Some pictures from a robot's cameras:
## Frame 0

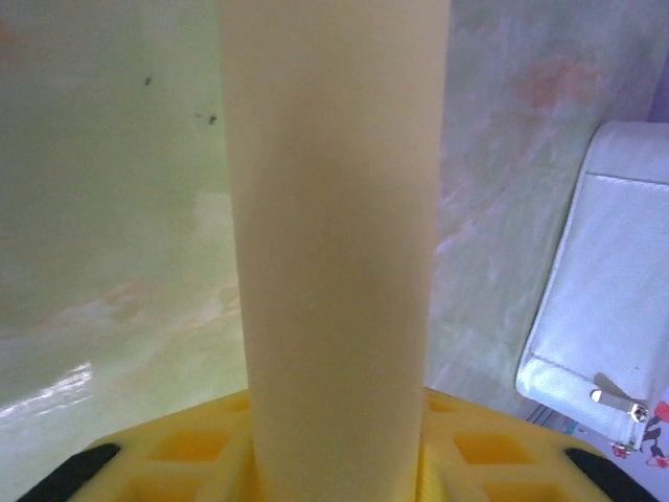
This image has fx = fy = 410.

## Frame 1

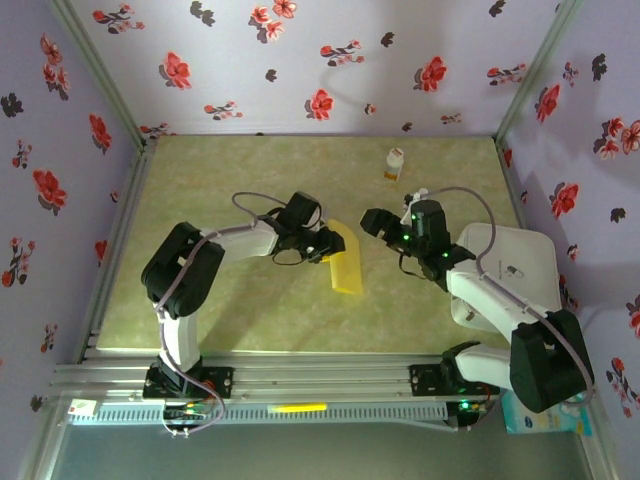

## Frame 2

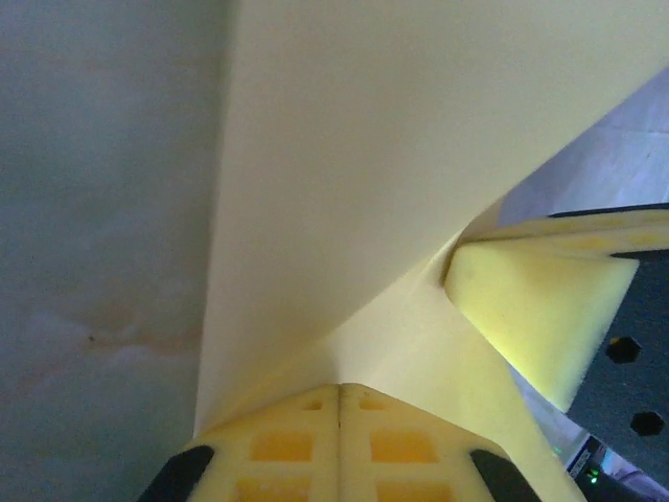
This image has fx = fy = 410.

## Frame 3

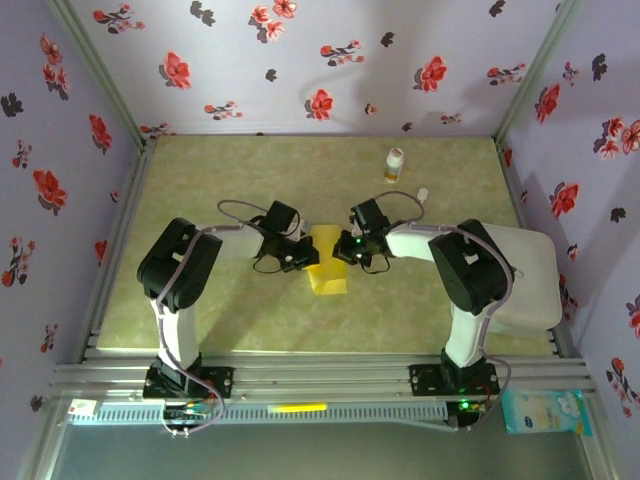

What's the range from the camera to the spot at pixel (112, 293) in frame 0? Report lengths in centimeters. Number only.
9.6
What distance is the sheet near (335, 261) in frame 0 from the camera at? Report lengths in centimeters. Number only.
5.3
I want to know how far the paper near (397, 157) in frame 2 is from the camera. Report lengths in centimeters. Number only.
7.9
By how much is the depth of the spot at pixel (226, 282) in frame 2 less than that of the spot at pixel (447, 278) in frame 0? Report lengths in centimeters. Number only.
15.1
